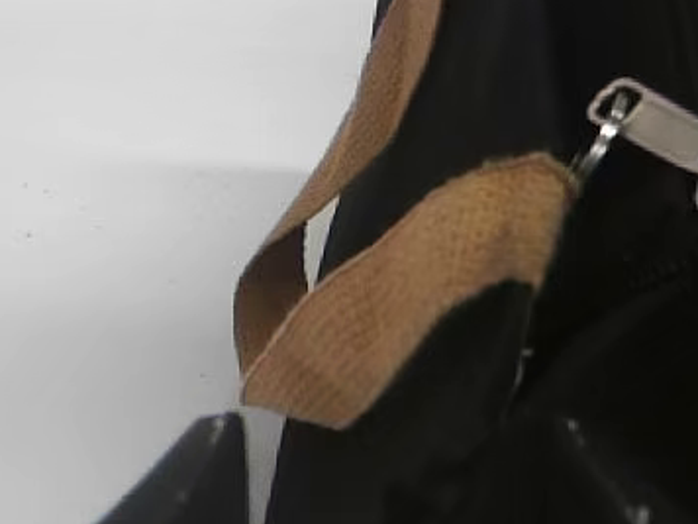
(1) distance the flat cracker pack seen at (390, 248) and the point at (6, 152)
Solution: Not found
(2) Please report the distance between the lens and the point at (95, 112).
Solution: 0.445 metres
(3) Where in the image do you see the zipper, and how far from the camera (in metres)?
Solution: (683, 138), 0.131 metres
